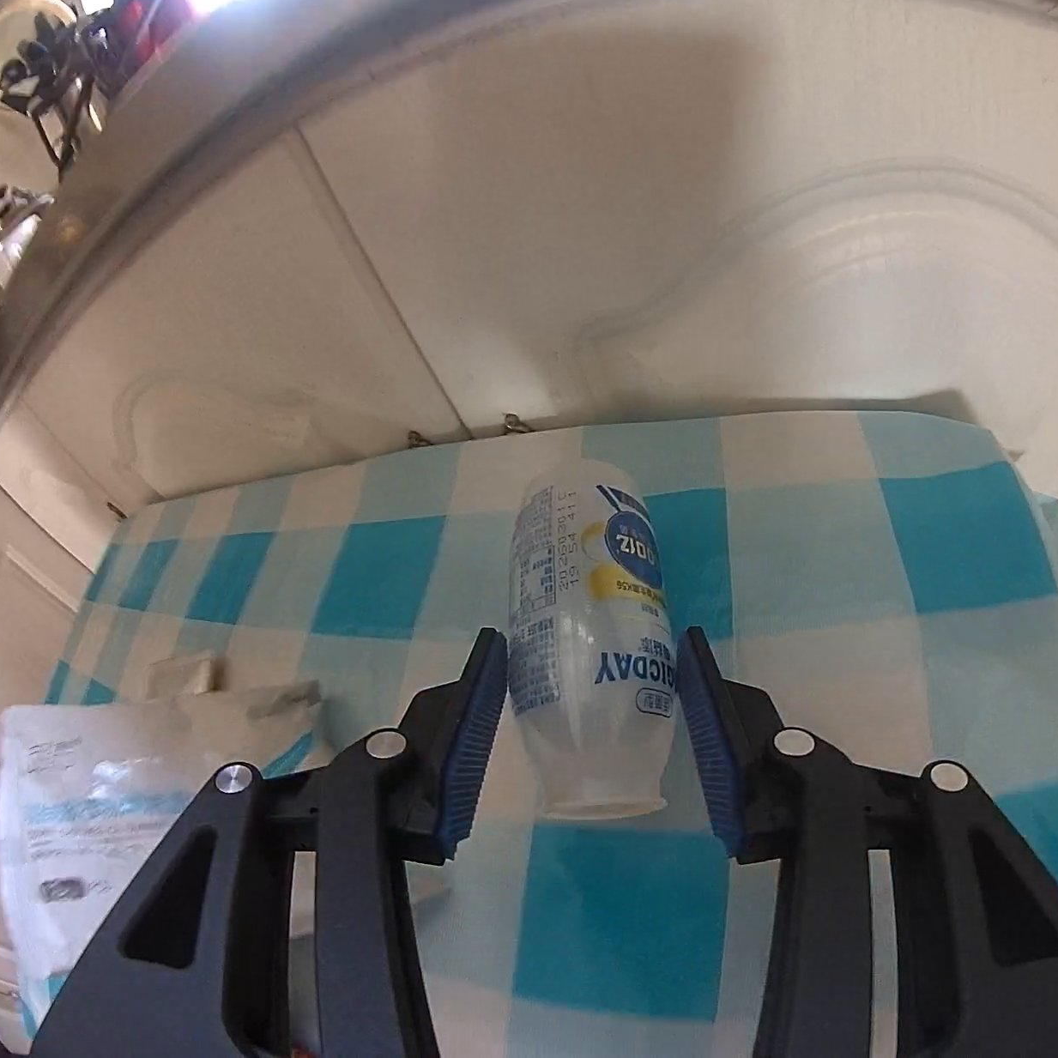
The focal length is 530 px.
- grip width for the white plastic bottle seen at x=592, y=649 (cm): 4
